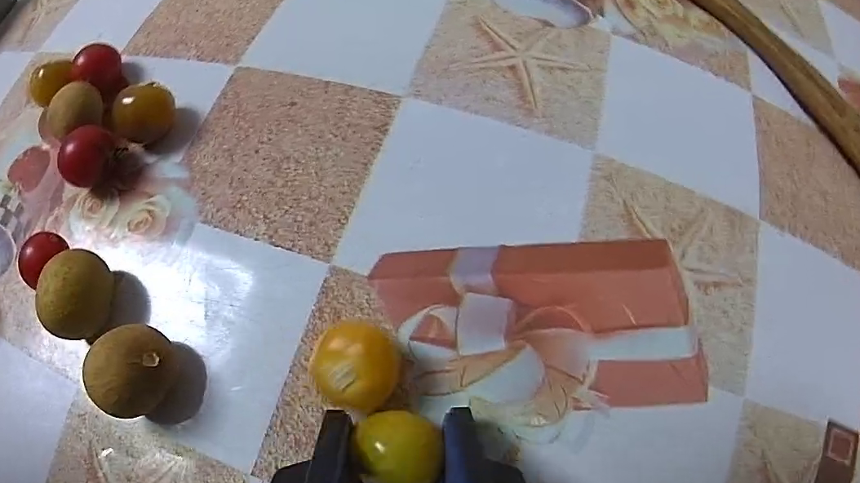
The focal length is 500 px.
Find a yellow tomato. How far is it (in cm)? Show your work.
Location: (354, 360)
Edges: (313, 352), (397, 380)
Apparent size = sqrt((397 - 313)^2 + (380 - 352)^2) = 89 px
True size: about 2.1 cm
Distance from the camera = focal length * true size / apparent size = 500 * 2.1 / 89 = 11.8 cm
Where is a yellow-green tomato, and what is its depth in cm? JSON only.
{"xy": [395, 444], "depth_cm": 11.1}
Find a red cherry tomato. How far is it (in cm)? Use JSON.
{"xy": [37, 249], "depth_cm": 13.3}
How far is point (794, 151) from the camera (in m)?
0.148
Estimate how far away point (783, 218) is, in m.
0.140
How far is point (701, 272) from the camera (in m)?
0.136
